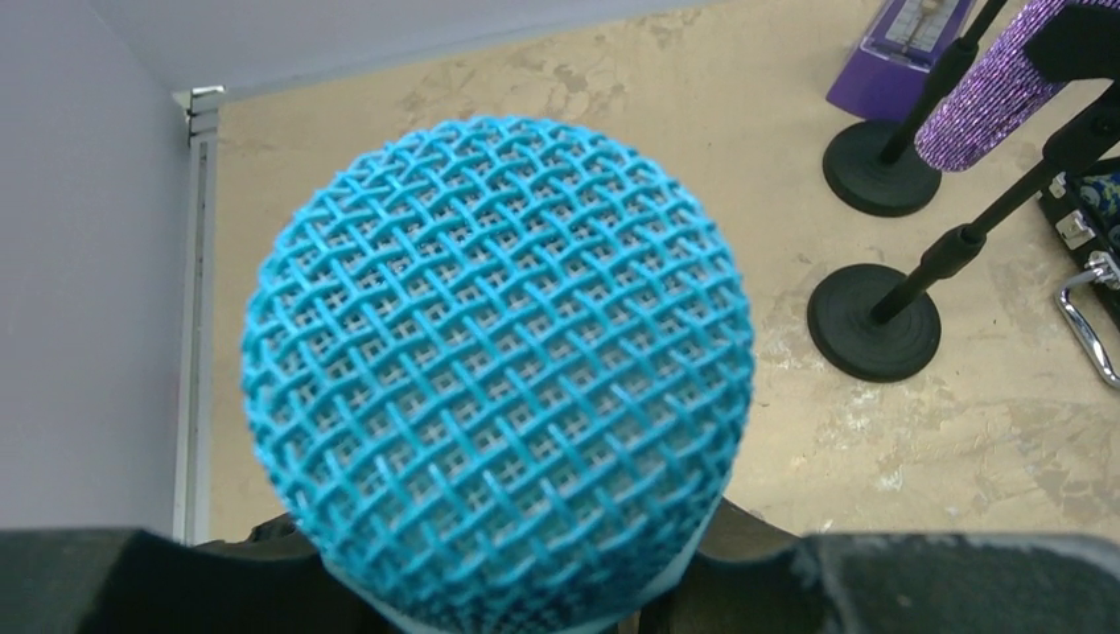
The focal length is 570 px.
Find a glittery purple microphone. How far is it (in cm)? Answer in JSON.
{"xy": [1001, 93], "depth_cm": 27.1}
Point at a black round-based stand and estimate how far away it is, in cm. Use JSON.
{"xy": [888, 190], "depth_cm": 53.8}
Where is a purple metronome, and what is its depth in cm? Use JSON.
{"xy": [919, 33], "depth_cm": 51.7}
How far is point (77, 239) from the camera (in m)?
0.464
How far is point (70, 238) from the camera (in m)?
0.459
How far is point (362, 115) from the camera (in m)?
0.629
